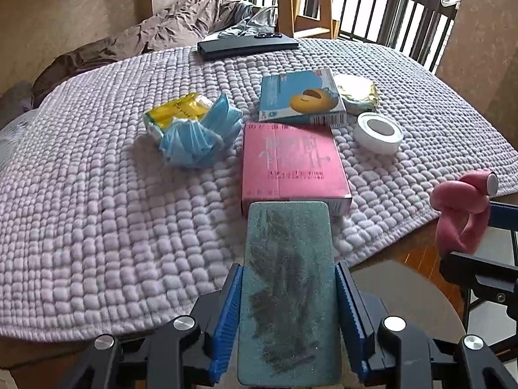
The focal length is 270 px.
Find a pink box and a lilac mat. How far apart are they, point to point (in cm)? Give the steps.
Pink box: at (294, 163), depth: about 19.7 cm
Lilac mat: at (90, 208), depth: about 17.8 cm
Gap across the image: about 16.7 cm
Depth gap = 19.7 - 17.8 = 1.9 cm
Straight-line distance = sqrt(gap across the image^2 + depth gap^2) = sqrt(16.7^2 + 1.9^2) = 16.8 cm
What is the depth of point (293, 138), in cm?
21.6
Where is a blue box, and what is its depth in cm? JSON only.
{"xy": [301, 97], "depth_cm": 24.0}
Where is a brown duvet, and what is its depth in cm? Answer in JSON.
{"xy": [183, 21], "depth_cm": 151.1}
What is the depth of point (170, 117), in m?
0.226
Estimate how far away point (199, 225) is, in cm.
18.2
